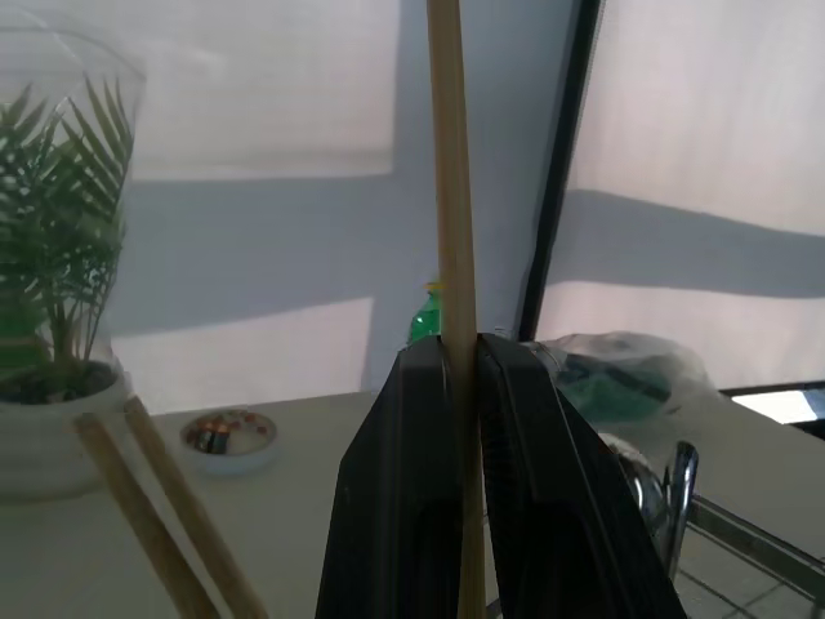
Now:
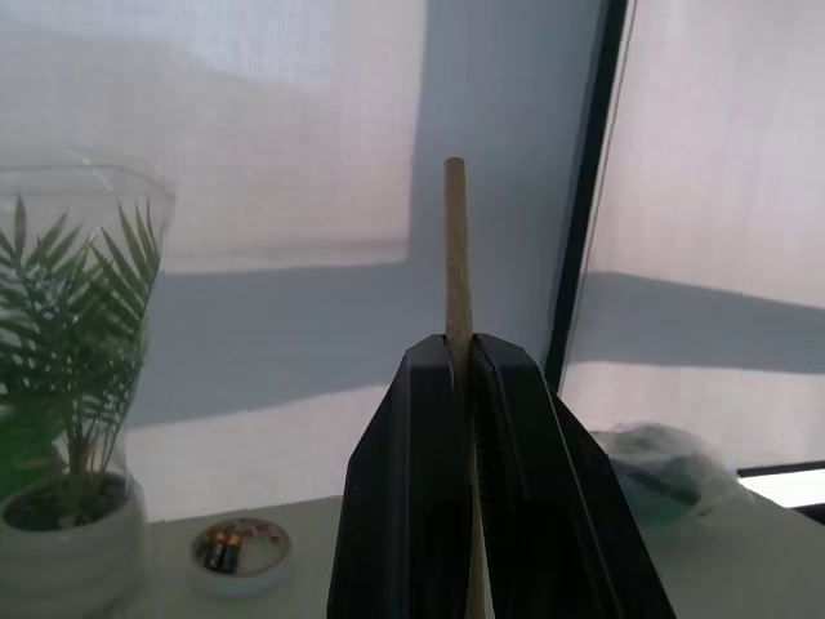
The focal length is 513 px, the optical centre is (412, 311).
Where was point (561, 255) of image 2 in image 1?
[544, 174]
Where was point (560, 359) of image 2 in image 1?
[541, 279]
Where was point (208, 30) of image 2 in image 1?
out of view
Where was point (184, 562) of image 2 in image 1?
[174, 446]
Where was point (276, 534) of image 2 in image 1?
[263, 425]
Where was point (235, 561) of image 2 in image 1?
[224, 445]
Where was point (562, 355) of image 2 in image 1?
[544, 275]
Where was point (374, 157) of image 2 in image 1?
[354, 62]
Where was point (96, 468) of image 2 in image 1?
[80, 353]
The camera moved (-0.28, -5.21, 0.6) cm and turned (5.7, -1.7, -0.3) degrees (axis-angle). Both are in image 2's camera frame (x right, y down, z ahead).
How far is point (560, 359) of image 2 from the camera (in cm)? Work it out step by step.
Same point in image 1: (541, 279)
Lens distortion: small
With the camera's turn undone = (541, 279) rotated by (-5.7, 1.7, 0.3) degrees = (557, 331)
Disparity in y = 331 - 359 = -28 px
Pixels from centre = 331 - 311 = 20 px
Depth = (focal length · move down - pixels from centre · move ahead) / disparity = (513 · (-5.21) - 20 · 0.6) / (-28) = (-2672.73 - 12) / (-28) = -2684.73 / (-28) = 95.9 cm
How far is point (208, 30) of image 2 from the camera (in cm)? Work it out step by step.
Same point in image 1: out of view, so can't triangulate
Depth by eye ≈ 57.2 cm
